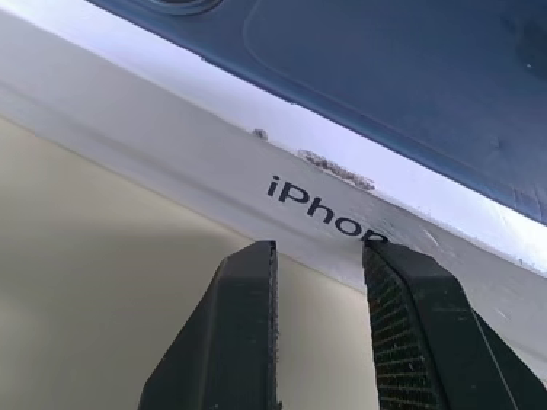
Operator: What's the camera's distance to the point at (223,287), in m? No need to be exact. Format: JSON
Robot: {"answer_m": 0.08}
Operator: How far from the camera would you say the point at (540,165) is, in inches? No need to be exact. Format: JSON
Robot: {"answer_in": 4}
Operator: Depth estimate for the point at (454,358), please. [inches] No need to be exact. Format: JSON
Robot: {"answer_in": 3}
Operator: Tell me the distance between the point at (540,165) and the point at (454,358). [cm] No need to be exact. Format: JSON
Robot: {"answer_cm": 5}
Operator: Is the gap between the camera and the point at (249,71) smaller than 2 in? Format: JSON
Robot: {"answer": false}
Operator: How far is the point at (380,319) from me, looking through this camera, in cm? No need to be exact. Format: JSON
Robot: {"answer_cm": 9}
